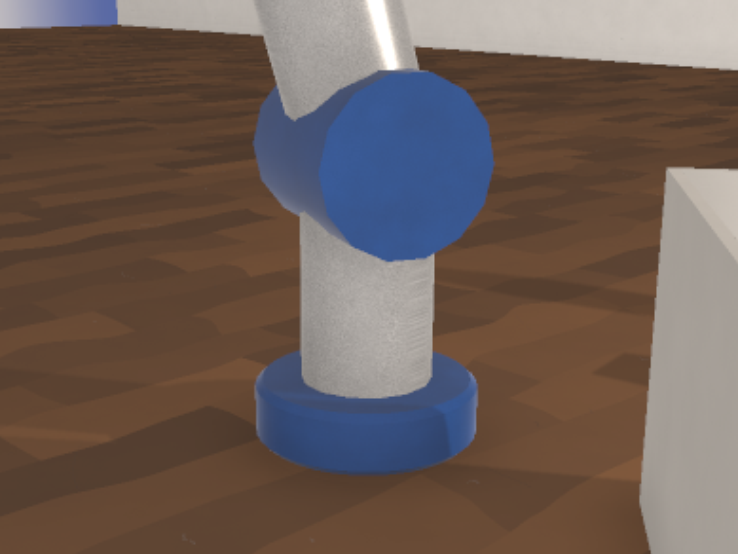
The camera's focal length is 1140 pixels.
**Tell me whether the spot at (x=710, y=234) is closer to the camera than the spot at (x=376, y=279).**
Yes.

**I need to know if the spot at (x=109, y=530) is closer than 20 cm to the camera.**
No.

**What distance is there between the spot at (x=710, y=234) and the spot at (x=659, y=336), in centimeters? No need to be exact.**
Approx. 13 cm.

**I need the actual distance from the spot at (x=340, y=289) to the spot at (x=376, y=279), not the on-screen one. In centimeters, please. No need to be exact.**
Approx. 2 cm.

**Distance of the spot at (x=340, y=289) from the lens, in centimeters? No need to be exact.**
Approx. 60 cm.

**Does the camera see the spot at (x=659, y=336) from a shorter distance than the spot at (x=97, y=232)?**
Yes.

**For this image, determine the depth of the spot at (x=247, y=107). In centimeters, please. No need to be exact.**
Approx. 221 cm.

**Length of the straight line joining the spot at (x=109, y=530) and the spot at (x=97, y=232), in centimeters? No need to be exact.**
Approx. 65 cm.

